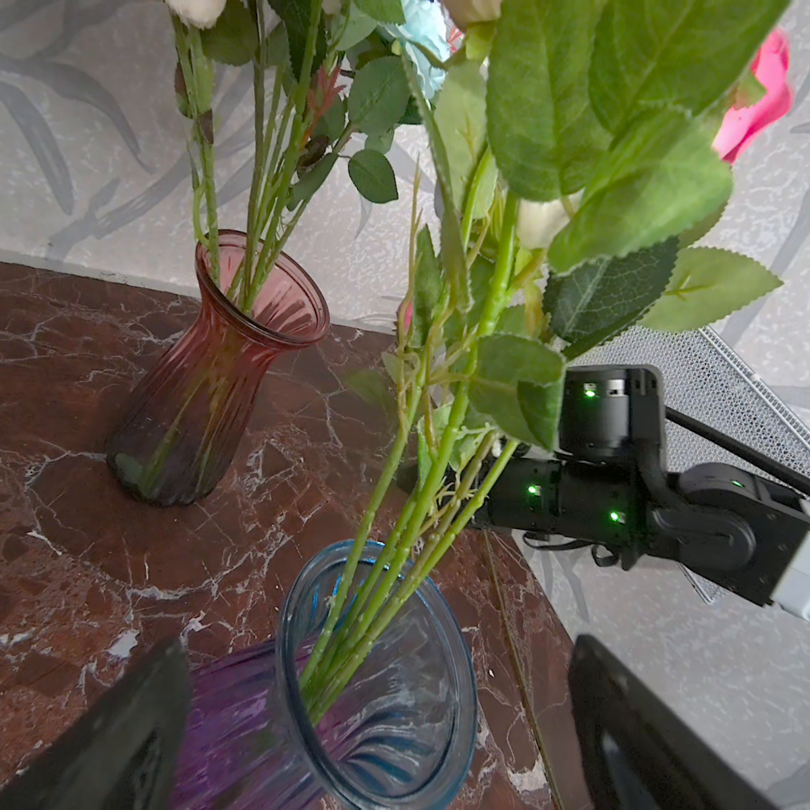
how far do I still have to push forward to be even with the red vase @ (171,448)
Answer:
9.7 in
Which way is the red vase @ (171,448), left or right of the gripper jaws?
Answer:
left
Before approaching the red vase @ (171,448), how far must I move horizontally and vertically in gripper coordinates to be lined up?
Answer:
left: 6.5 in, then down: 4.2 in
